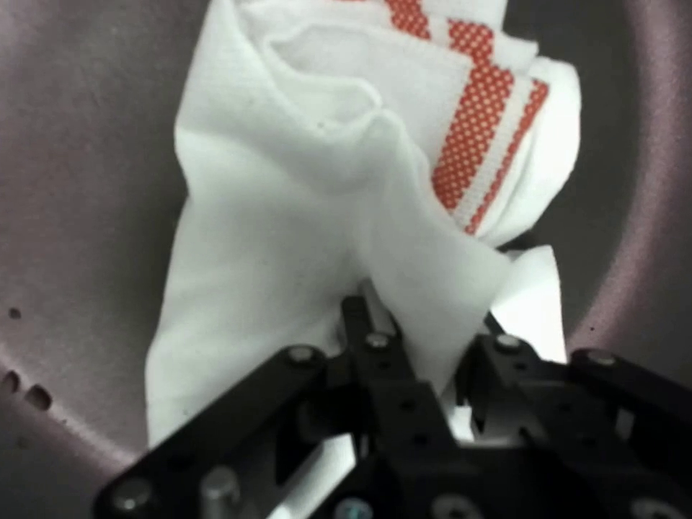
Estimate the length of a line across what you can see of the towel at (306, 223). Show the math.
True span: about 10.4 cm
Opposite edges: (178, 223), (533, 223)
Apparent span = 533 - 178 = 355 px
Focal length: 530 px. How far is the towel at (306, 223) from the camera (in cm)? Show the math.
Depth = focal length * true span / apparent span = 530 * 10.4 / 355 = 15.5 cm
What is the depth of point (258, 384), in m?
0.11
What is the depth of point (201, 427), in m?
0.10
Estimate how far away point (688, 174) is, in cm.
18.0
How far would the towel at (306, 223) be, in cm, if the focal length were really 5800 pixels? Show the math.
Depth = focal length * true span / apparent span = 5800 * 10.4 / 355 = 169.9 cm
